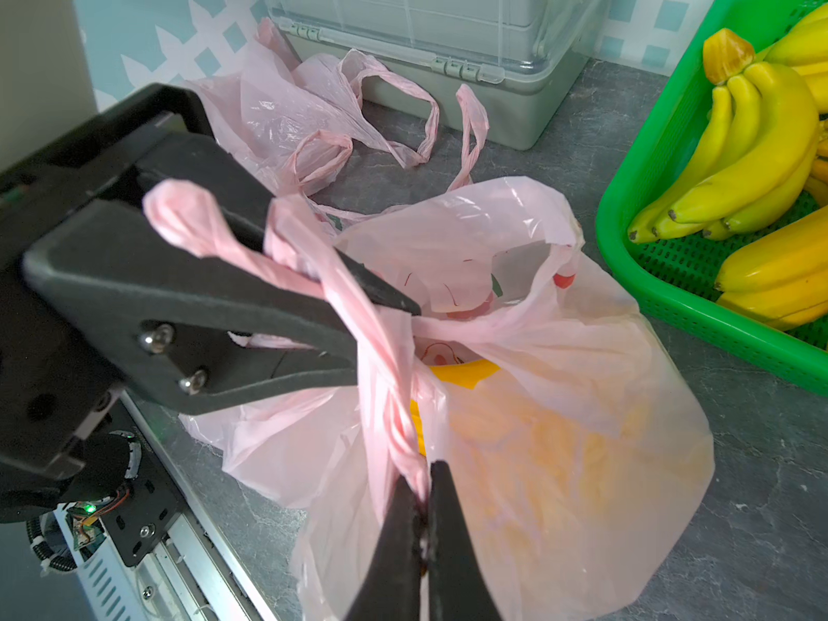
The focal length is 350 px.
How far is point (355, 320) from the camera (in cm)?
8.9
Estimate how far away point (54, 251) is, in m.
0.077
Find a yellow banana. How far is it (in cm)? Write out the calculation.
Position in the image: (705, 156)
Endpoints: (642, 243), (731, 98)
Apparent span = √((731 − 642)² + (243 − 98)²) = 170 px
Physical span ≈ 15.9 cm
Depth = focal length × physical span ÷ apparent span = 350 × 15.9 ÷ 170 = 32.7 cm
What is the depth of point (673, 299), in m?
0.251
